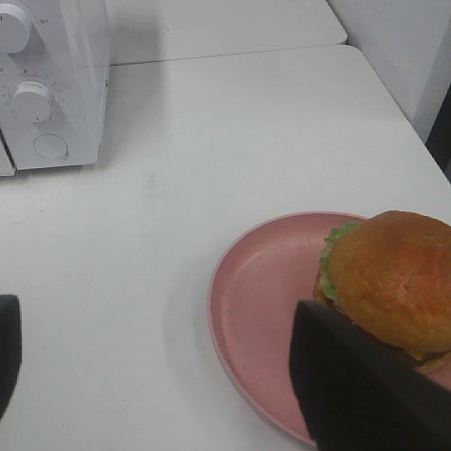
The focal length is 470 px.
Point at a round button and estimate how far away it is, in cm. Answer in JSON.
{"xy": [50, 146], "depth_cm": 49.8}
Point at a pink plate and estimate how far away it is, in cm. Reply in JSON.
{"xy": [267, 272], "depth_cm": 41.3}
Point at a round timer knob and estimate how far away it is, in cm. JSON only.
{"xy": [7, 25], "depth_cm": 38.8}
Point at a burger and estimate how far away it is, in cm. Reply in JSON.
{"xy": [390, 265], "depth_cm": 29.1}
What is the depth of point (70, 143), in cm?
49.7
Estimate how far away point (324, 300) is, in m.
0.37
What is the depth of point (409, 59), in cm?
54.5
